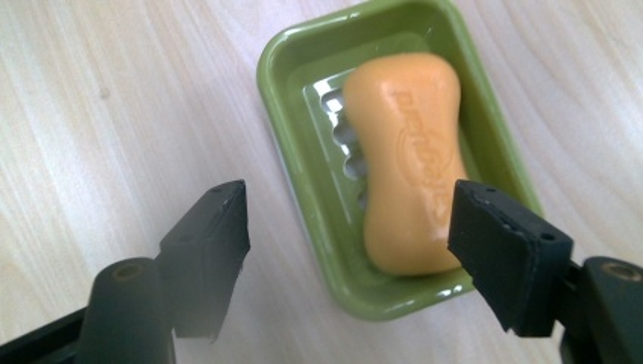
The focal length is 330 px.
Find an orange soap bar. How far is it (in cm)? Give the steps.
Pixel: (402, 87)
Opposite edges: (396, 55), (424, 273)
Size in pixels = √((424 − 396)² + (273 − 55)²) = 220 px
True size ≈ 9.6 cm
Distance = focal length × true size / size in pixels = 330 × 9.6 / 220 = 14.4 cm
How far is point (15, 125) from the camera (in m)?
0.175
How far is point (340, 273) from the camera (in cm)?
13.4
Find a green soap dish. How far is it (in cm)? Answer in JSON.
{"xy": [313, 53], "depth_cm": 15.1}
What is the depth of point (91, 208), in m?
0.170
